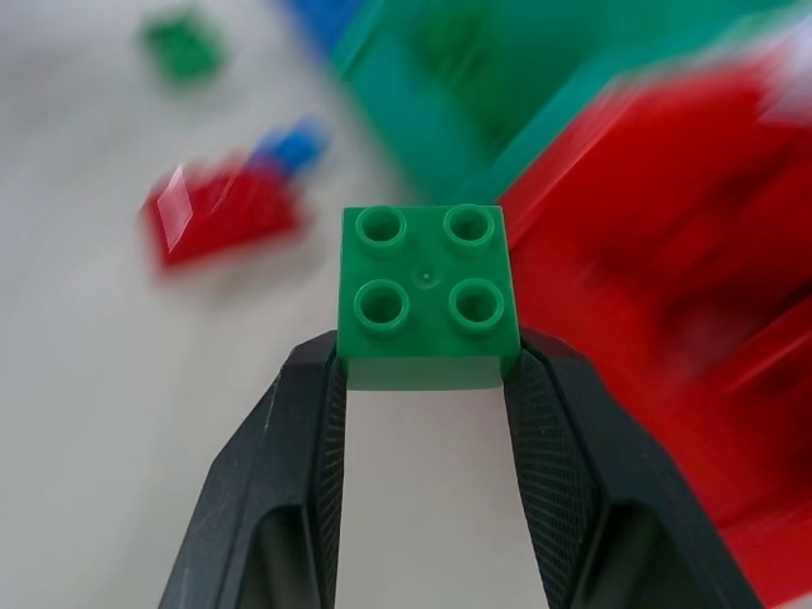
Question: Tracing a straight line with your finger from the green block near column 426, row 305 toward the red block near column 204, row 212, do you move left or right?
Answer: left

Question: Which vertical edge of the picture, right or left, is nearest to the red block near column 204, row 212?
Answer: left

Question: Scanning the photo from top to bottom, do you reach the red block near column 204, row 212 before the green block near column 426, row 305?
Answer: yes

Question: Would the green block near column 426, row 305 have a smaller row number than the red block near column 204, row 212 in an image array where row 0 is the top?
Answer: no

